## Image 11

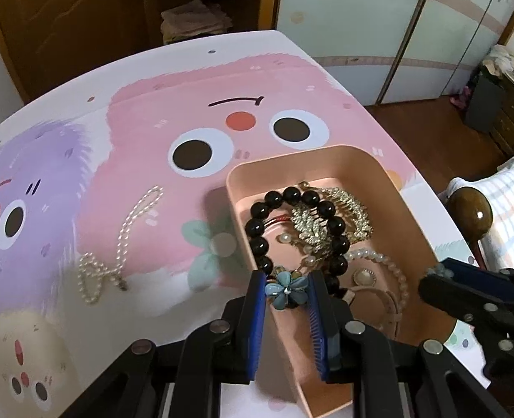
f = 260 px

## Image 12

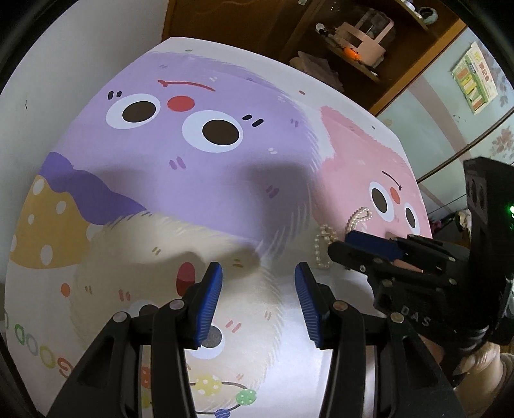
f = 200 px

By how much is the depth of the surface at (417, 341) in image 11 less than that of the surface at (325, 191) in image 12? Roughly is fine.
7 cm
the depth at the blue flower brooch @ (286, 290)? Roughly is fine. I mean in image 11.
roughly 13 cm
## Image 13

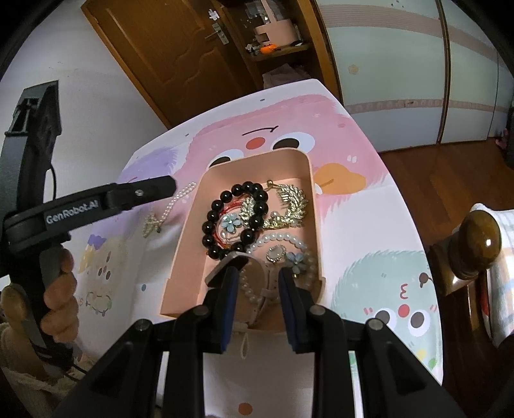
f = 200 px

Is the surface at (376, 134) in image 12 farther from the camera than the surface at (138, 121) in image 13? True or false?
false
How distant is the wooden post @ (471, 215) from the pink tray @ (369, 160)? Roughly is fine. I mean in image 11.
roughly 34 cm
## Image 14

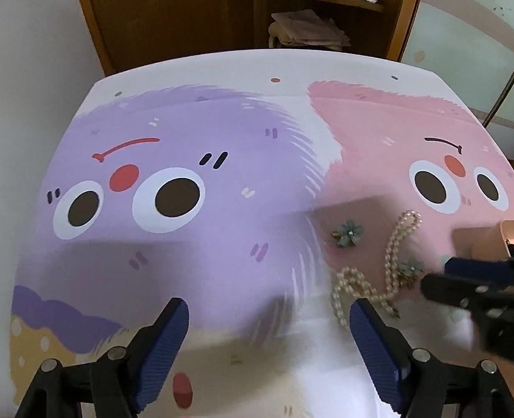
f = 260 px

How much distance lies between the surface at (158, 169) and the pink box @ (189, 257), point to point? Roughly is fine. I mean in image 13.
roughly 31 cm
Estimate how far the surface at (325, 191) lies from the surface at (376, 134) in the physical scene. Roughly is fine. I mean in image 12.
roughly 30 cm
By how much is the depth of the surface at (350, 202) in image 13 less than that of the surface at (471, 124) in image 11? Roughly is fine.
121 cm
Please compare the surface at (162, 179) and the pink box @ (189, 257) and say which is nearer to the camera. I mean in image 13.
the surface at (162, 179)
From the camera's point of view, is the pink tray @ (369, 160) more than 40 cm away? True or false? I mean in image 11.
false
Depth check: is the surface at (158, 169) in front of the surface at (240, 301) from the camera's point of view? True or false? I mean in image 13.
false
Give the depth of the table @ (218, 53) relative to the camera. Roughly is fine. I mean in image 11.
roughly 38 cm
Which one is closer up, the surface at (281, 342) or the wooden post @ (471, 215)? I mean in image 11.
the surface at (281, 342)
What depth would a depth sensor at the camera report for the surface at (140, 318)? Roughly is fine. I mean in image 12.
roughly 7 cm
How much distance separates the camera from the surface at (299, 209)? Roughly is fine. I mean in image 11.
roughly 21 cm
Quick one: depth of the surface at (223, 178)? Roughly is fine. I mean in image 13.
roughly 24 cm
